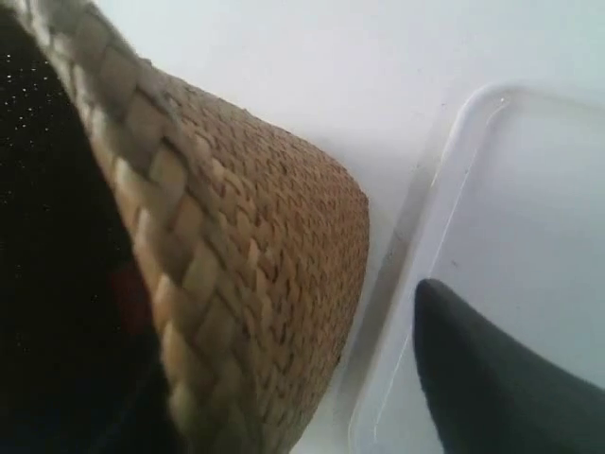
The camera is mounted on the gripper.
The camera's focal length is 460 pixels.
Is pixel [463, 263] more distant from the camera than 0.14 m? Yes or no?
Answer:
Yes
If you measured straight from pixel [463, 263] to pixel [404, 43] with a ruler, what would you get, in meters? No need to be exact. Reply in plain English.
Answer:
The 3D distance between pixel [463, 263] and pixel [404, 43] comes to 0.14 m.
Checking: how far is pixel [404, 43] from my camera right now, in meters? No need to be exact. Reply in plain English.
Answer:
Measured from the camera, pixel [404, 43] is 0.29 m away.
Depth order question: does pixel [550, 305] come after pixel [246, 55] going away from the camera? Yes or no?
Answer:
No
